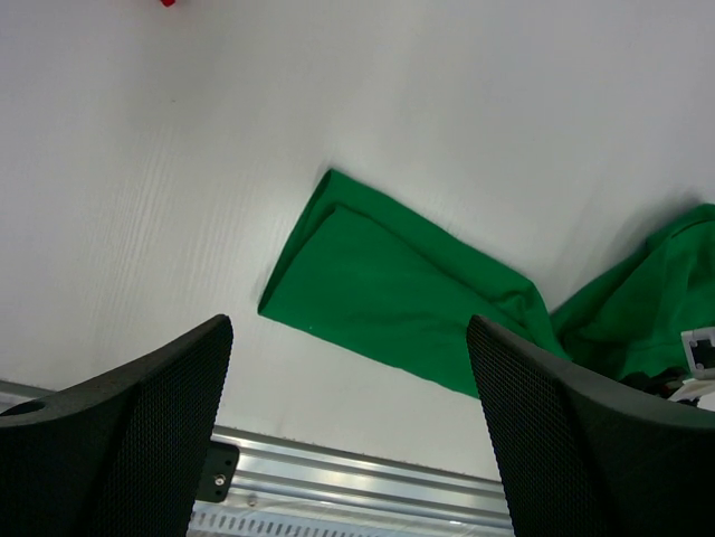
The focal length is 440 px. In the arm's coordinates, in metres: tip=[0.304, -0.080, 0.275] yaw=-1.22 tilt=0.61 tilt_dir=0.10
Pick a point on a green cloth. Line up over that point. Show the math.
Green cloth: pixel (369, 276)
Where the gripper would land: (302, 211)
Offset right in the picture ~ 0.061 m
Offset up in the picture ~ -0.064 m
Picture right, in the arm's axes = (cos(yaw), sin(yaw)) = (cos(-1.22), sin(-1.22)) = (0.344, -0.939)
Picture up, in the arm's axes = (-sin(yaw), cos(yaw)) = (0.939, 0.344)
Move = offset right * picture right + offset up * picture up = 0.061 * (0.344, -0.939) + (-0.064) * (0.939, 0.344) = (-0.039, -0.079) m
New position = tip + move = (0.304, -0.080) + (-0.039, -0.079) = (0.265, -0.159) m
Distance to move = sqrt((-0.039)**2 + (-0.079)**2) = 0.088 m
Lined up already (within 0.02 m)? 0.088 >= 0.02, so no
